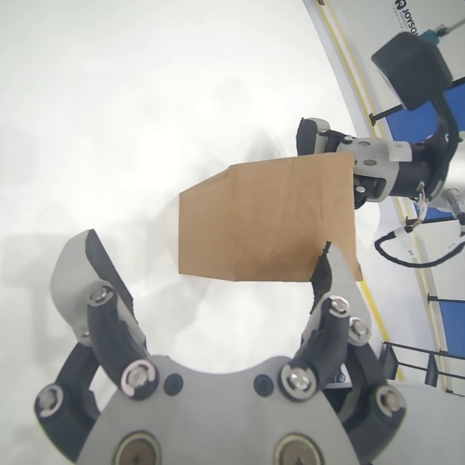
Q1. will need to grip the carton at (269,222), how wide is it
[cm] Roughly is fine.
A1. Approx. 7 centimeters

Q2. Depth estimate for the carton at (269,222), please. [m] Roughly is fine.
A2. Approx. 0.13 meters

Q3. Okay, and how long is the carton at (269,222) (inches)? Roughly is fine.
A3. Approx. 5 inches

